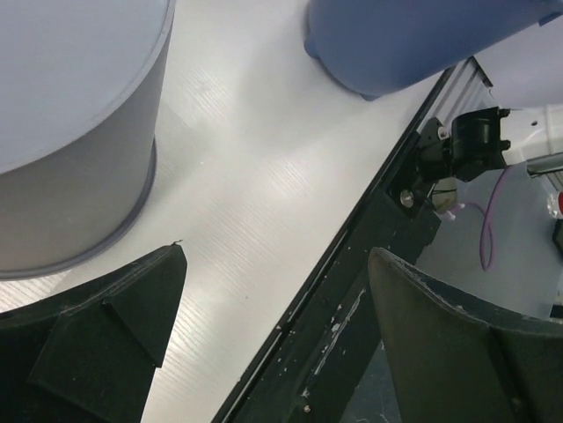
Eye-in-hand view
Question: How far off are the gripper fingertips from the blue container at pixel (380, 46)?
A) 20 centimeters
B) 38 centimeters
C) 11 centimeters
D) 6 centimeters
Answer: B)

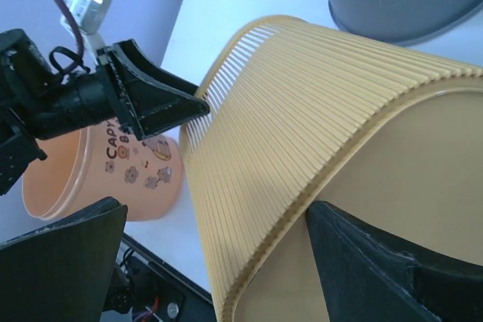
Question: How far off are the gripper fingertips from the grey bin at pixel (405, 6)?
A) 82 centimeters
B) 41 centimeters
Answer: B)

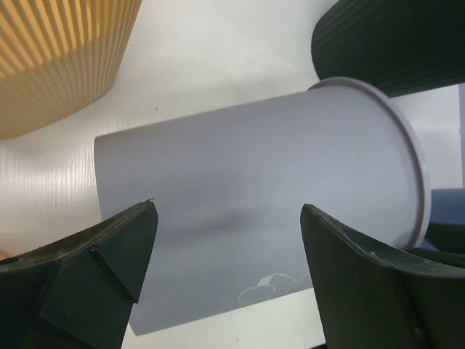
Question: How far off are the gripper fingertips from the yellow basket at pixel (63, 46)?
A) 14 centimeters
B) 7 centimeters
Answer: A)

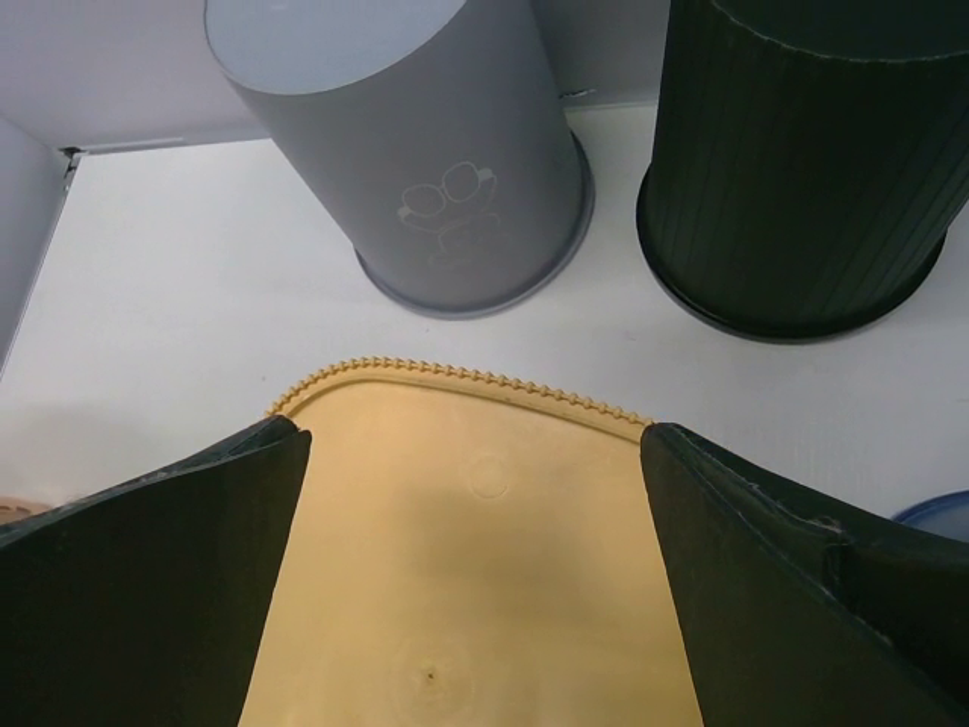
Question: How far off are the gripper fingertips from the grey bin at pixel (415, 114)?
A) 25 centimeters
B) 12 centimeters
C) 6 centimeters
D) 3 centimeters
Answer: A)

